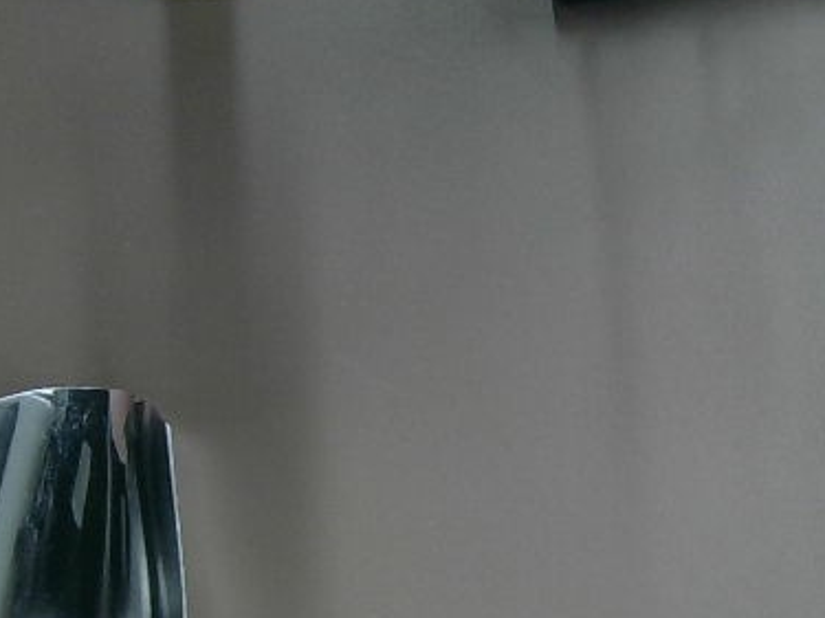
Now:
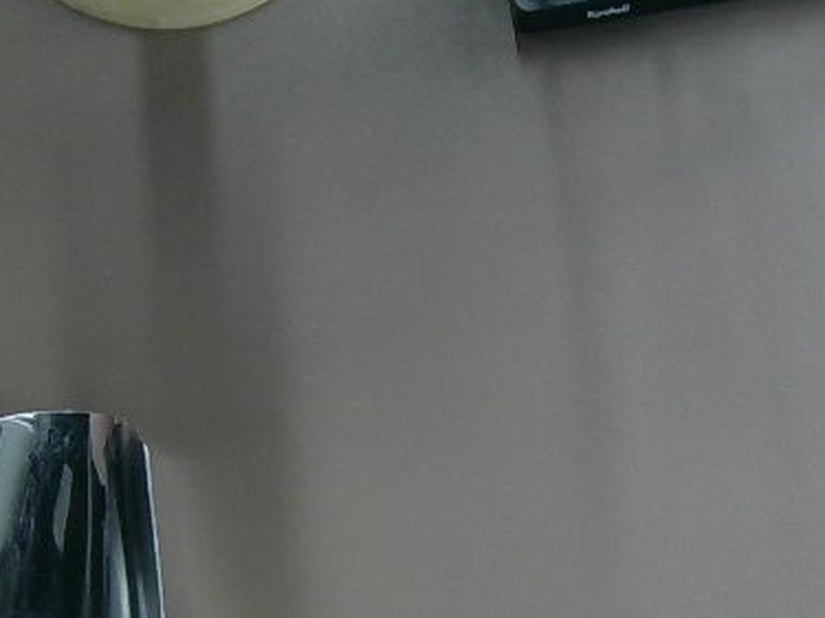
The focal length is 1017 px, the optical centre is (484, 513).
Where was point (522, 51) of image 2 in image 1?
[560, 22]
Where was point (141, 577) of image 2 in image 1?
[162, 559]
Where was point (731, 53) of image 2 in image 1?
[776, 28]
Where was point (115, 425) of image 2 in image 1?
[136, 403]
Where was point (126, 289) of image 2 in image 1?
[148, 263]
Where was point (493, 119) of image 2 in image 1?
[529, 93]
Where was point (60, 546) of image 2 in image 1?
[79, 526]
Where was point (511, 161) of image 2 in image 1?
[547, 137]
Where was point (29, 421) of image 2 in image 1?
[47, 396]
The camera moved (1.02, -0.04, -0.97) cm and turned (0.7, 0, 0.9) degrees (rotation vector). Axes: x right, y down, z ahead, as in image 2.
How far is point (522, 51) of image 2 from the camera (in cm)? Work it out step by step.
In image 1: (560, 22)
Lens distortion: small
With the camera's turn undone = (560, 22) rotated by (-0.7, 0, -0.9) degrees = (552, 36)
Shift in x = 552 - 522 = 30 px
Pixels from centre = 552 - 484 = 68 px
Depth = (focal length × move right - pixels from centre × move ahead) / shift = (1017 × 1.02 - 68 × (-0.97)) / 30 = (1037.34 - (-65.96)) / 30 = 1103.3 / 30 = 36.8 cm
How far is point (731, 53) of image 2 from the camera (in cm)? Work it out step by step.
In image 1: (776, 28)
Lens distortion: small
With the camera's turn undone = (776, 28) rotated by (-0.7, 0, -0.9) degrees = (767, 39)
Shift in x = 767 - 731 = 36 px
Pixels from centre = 767 - 484 = 283 px
Depth = (focal length × move right - pixels from centre × move ahead) / shift = (1017 × 1.02 - 283 × (-0.97)) / 36 = (1037.34 - (-274.51)) / 36 = 1311.85 / 36 = 36.4 cm
